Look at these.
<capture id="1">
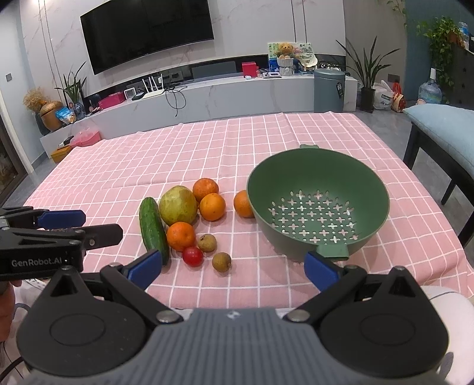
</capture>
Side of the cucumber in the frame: left.
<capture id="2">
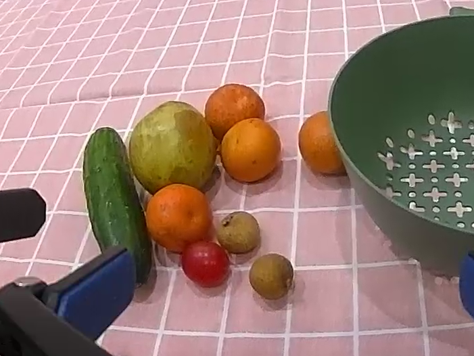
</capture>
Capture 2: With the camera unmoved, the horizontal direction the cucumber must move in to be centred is right.
